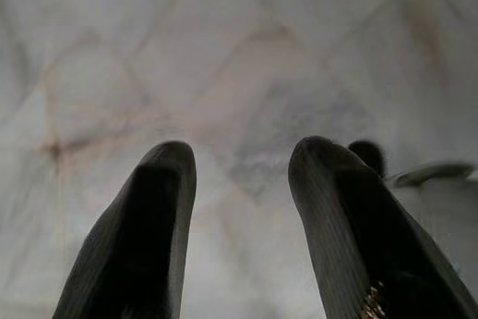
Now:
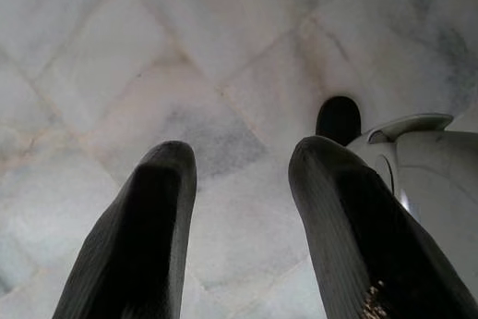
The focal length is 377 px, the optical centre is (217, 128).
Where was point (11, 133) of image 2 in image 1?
[104, 116]
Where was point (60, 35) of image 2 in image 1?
[152, 14]
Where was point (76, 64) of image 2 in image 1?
[169, 42]
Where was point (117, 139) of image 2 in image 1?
[215, 116]
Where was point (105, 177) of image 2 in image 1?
[203, 156]
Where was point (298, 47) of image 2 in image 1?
[407, 11]
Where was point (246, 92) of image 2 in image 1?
[352, 61]
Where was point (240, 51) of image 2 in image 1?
[343, 18]
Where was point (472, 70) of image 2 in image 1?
out of view
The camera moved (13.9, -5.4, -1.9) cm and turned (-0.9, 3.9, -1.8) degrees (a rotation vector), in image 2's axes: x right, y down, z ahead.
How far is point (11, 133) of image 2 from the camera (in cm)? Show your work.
Same point in image 1: (104, 116)
Lens distortion: small
Corrected for the turn = (104, 116) rotated by (0.9, -3.9, 1.8) degrees = (76, 106)
Shift in x = 76 - 11 = 65 px
Pixels from centre = 76 - 217 = -141 px
Depth = (focal length * move right - pixels from centre * move ahead) / shift = (377 * 13.9 - (-141) * (-1.9)) / 65 = (5240.3 - 267.9) / 65 = 4972.4 / 65 = 76.5 cm
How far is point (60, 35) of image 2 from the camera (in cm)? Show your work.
Same point in image 1: (152, 14)
Lens distortion: small
Corrected for the turn = (152, 14) rotated by (0.9, -3.9, 1.8) degrees = (129, 3)
Shift in x = 129 - 60 = 69 px
Pixels from centre = 129 - 217 = -88 px
Depth = (focal length * move right - pixels from centre * move ahead) / shift = (377 * 13.9 - (-88) * (-1.9)) / 69 = (5240.3 - 167.2) / 69 = 5073.1 / 69 = 73.5 cm
